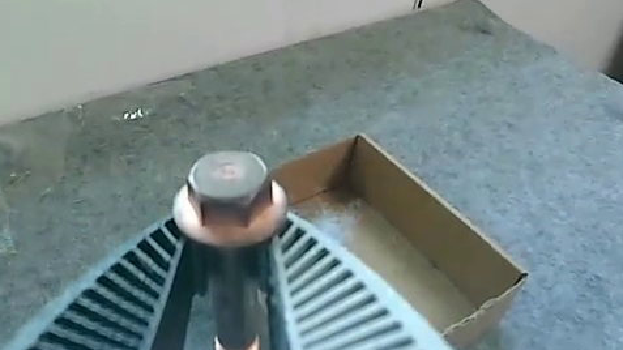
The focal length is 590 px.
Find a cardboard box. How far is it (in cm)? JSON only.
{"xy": [349, 188], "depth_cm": 46.9}
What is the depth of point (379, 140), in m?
0.52
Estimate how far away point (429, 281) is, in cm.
40.4
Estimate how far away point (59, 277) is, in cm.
38.9
